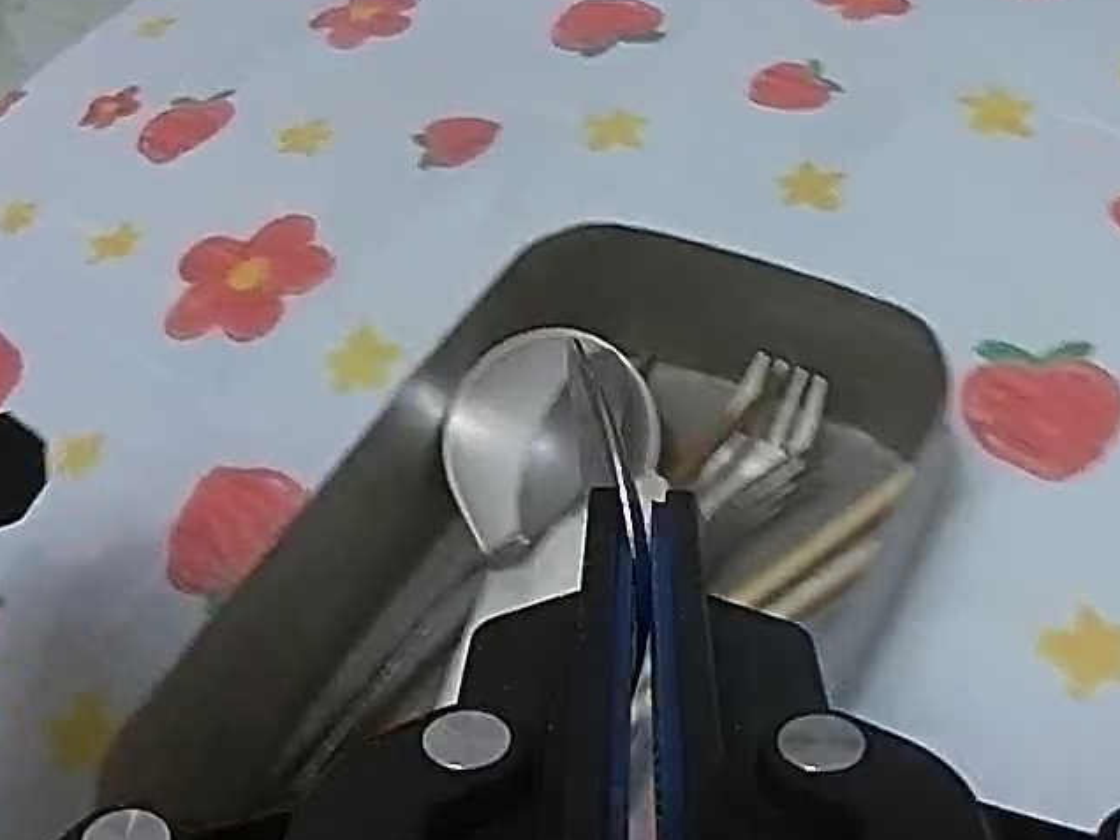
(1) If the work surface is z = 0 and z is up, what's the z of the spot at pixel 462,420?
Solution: 3.6 centimeters
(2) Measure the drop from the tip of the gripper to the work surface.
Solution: 13.6 centimeters
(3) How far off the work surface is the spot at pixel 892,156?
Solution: 0.0 centimeters
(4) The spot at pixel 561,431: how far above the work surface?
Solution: 2.9 centimeters
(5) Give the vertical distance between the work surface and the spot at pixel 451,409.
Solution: 3.8 centimeters
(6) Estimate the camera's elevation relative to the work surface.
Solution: 25.0 centimeters
